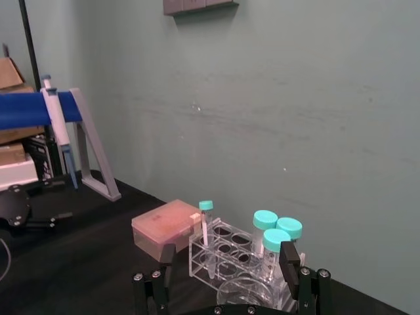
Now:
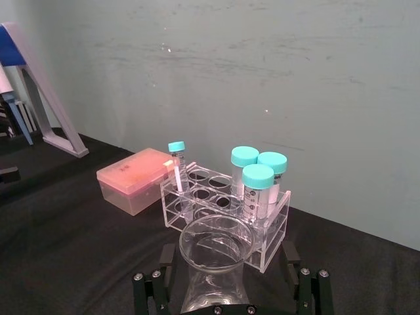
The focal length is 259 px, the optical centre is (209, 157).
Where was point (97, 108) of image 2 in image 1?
[127, 152]
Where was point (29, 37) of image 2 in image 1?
[76, 87]
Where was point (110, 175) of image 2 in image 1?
[143, 223]
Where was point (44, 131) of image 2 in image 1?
[84, 174]
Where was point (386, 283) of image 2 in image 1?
out of view
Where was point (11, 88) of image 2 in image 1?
[68, 141]
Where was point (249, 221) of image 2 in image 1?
[266, 279]
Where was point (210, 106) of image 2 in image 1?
[233, 160]
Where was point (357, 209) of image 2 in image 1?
[374, 272]
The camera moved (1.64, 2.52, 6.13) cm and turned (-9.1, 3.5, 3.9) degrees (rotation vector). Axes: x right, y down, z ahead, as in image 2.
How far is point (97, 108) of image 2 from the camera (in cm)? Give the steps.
Same point in image 1: (127, 152)
Lens distortion: small
With the camera's turn undone = (127, 152) rotated by (9.1, -3.5, -3.9) degrees = (106, 116)
Shift in x = 106 - 97 = 9 px, too small to triangulate
Estimated depth ≈ 109.6 cm
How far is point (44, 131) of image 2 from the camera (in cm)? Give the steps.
Same point in image 1: (84, 174)
Lens distortion: small
With the camera's turn undone = (84, 174) rotated by (9.1, -3.5, -3.9) degrees = (64, 142)
Shift in x = 64 - 44 = 20 px
Pixels from centre = 64 - 209 = -145 px
Depth = (focal length × move right - pixels from centre × move ahead) / shift = (259 × 1.64 - (-145) × 6.13) / 20 = (424.76 - (-888.85)) / 20 = 1313.61 / 20 = 65.7 cm
